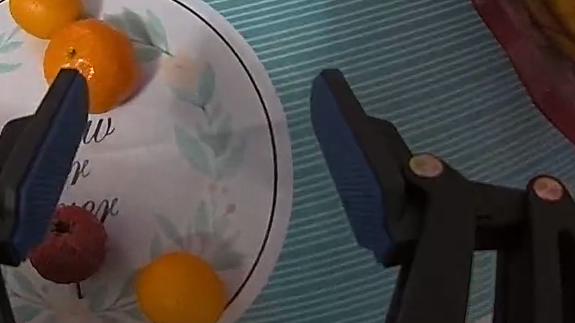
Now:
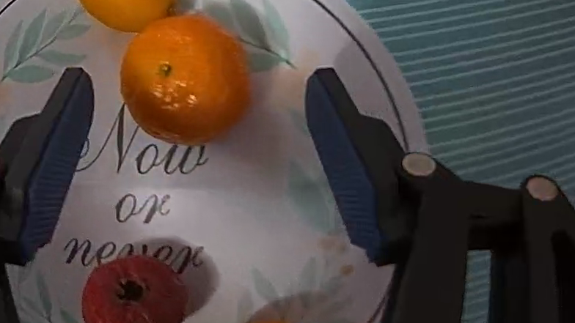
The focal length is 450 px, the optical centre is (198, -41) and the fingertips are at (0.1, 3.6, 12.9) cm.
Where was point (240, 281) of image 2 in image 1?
[149, 225]
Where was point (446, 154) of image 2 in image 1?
[297, 110]
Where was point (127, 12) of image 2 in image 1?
[47, 22]
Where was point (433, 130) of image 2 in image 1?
[284, 93]
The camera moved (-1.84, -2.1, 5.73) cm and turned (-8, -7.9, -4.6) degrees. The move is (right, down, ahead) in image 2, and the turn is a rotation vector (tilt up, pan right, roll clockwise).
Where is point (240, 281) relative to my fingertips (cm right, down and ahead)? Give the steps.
Match in image 1: (149, 225)
Lens distortion: too large to triangulate
Estimated depth: about 12.0 cm
Right of the camera: about 1.4 cm
Down from the camera: about 10.6 cm
From the fingertips = (right, down, depth) - fingertips = (1.4, 10.6, 12.0) - (0.1, 3.6, 12.9) = (1.3, 7.0, -0.9) cm
If I closed now, would that point be between the fingertips? no
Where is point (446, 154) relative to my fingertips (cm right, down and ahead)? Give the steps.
Match in image 1: (297, 110)
Lens distortion: too large to triangulate
Estimated depth: about 12.1 cm
Right of the camera: about 8.1 cm
Down from the camera: about 6.4 cm
From the fingertips = (right, down, depth) - fingertips = (8.1, 6.4, 12.1) - (0.1, 3.6, 12.9) = (8.0, 2.8, -0.8) cm
If I closed now, would that point be between the fingertips? no
